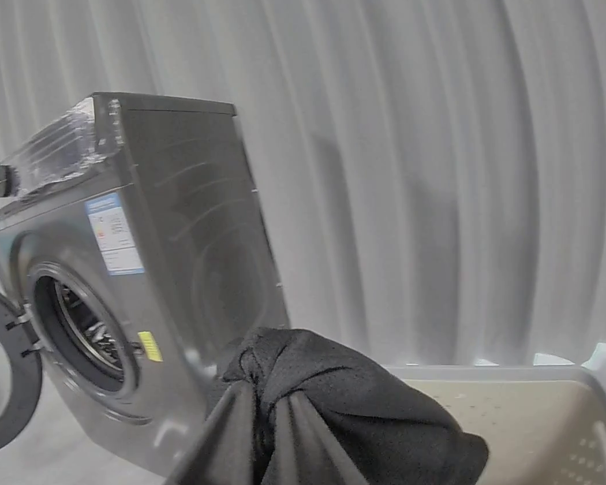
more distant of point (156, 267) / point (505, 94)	point (505, 94)
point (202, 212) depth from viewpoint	48.8 cm
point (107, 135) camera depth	30.4 cm
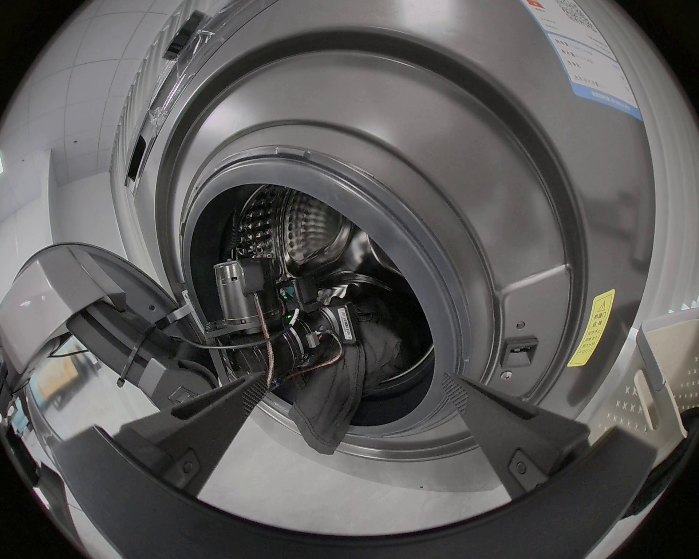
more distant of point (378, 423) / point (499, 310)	point (378, 423)
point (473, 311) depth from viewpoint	9.4 cm
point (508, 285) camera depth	8.2 cm
